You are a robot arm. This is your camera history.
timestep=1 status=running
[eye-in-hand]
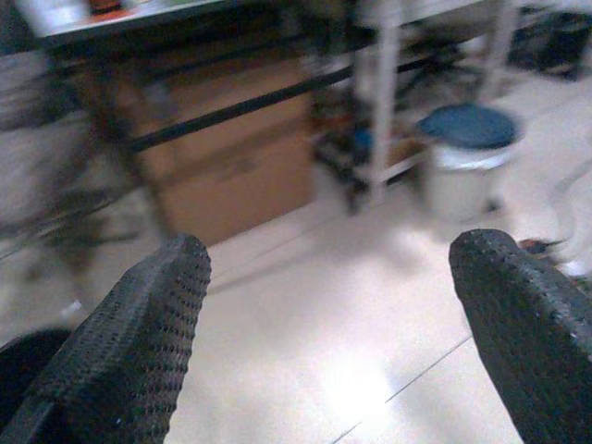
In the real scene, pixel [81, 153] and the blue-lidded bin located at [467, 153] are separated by 99.2 cm, point to point.
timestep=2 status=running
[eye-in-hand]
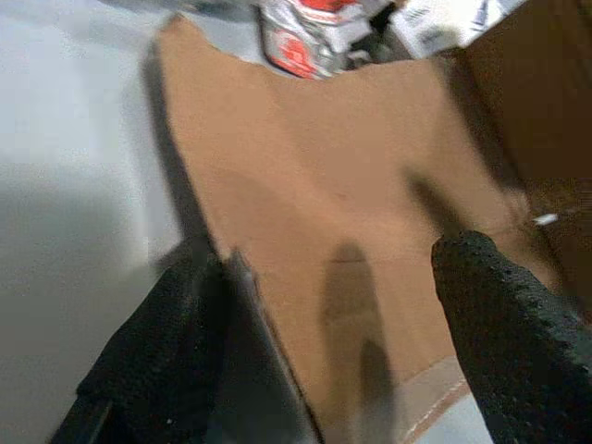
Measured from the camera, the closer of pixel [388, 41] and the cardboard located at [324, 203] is the cardboard located at [324, 203].
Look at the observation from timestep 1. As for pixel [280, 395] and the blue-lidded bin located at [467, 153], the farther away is the blue-lidded bin located at [467, 153].
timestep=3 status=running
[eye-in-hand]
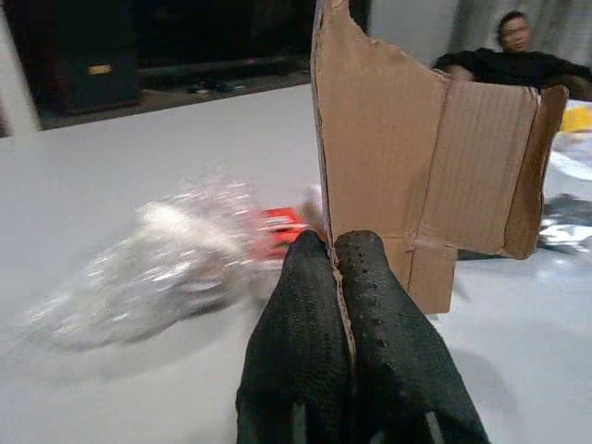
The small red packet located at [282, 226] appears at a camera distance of 33.5 cm.
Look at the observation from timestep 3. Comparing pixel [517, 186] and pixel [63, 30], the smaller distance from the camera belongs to pixel [517, 186].
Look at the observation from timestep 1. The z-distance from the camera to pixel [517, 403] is 7.2 cm.
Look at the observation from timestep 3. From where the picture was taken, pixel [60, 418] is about 18.2 cm away.
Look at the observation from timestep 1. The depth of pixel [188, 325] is 8.3 cm.
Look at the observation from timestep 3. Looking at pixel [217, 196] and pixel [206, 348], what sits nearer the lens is pixel [206, 348].
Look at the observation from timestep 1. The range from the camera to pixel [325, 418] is 79.4 cm.
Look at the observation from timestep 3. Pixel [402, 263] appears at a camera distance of 20.9 cm.
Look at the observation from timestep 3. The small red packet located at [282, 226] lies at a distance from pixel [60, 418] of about 20.6 cm.
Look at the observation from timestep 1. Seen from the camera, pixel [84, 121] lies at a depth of 99.9 cm.
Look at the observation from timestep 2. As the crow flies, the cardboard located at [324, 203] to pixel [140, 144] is 6.0 cm.
